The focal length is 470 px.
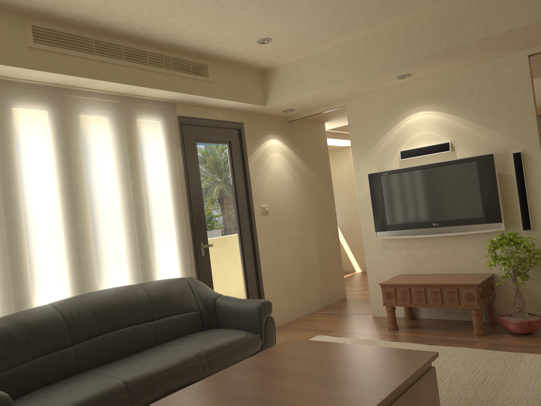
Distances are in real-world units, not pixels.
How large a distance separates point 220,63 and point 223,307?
252cm

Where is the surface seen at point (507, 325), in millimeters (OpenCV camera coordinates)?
(2154, 1117, 4259)

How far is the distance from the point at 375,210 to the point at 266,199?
1.31 meters

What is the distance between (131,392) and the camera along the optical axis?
287 centimetres

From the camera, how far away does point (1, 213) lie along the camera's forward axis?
11.1 feet

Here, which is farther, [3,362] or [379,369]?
[3,362]

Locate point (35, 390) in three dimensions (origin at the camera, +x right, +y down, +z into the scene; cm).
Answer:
(-147, 117, 292)

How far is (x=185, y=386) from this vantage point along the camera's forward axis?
10.6 feet

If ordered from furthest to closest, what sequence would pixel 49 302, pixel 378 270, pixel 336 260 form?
1. pixel 336 260
2. pixel 378 270
3. pixel 49 302

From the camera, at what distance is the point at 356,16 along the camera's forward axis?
13.6ft

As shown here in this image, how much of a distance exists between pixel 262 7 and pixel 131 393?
296 cm

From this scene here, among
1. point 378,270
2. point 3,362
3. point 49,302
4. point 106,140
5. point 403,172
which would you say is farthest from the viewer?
point 378,270

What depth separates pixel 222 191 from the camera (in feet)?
17.2

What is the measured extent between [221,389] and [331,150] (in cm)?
756

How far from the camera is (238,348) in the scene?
3.60 metres

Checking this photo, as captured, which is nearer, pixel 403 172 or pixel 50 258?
pixel 50 258

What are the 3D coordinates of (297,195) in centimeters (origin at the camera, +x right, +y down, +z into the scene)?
(36, -9, 623)

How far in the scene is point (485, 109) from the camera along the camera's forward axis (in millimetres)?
4669

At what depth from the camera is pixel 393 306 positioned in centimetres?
486

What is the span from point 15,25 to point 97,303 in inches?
82.0

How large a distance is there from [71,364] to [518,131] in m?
4.35

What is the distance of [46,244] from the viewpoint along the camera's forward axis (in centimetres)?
360

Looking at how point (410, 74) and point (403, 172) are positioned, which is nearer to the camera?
point (410, 74)
